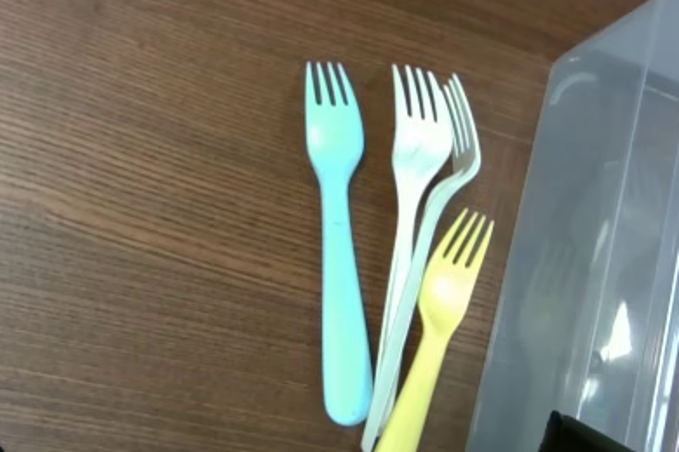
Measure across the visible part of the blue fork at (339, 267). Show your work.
Real size ≈ 15.7 cm
Edges: (332, 66), (345, 425)
Size in pixels = √((345 - 332)² + (425 - 66)²) = 359 px
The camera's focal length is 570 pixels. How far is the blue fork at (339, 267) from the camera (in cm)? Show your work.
Depth = focal length × real size / size in pixels = 570 × 15.7 / 359 = 24.9 cm
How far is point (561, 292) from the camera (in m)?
0.273
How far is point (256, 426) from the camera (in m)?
0.236
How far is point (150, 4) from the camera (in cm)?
24.0
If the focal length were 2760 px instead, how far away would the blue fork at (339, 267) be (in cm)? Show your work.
Depth = focal length × real size / size in pixels = 2760 × 15.7 / 359 = 120.7 cm
